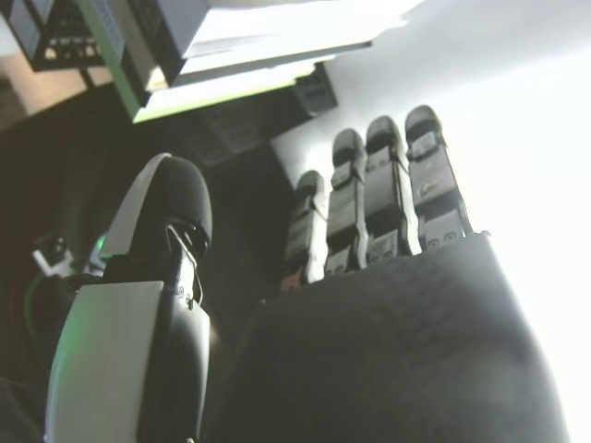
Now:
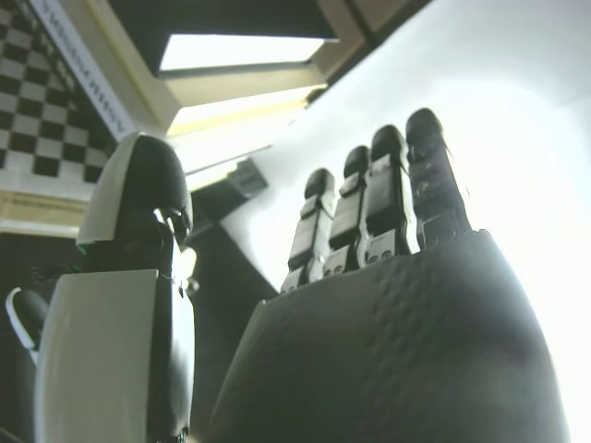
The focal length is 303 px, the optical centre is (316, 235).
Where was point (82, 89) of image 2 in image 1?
out of view
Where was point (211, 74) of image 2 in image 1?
out of view
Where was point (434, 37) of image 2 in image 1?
out of view
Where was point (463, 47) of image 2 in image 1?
out of view
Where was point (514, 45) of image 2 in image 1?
out of view
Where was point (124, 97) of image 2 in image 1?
out of view
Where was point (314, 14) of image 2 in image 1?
out of view
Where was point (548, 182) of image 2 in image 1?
out of view
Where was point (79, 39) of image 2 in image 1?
out of view
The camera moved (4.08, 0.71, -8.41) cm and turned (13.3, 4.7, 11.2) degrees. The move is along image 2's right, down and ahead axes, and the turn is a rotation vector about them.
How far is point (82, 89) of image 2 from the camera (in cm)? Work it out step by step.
In image 1: out of view, so can't triangulate
Depth ~ 22.1 cm
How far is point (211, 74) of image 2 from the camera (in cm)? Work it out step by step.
In image 1: out of view, so can't triangulate
Depth ~ 21.4 cm
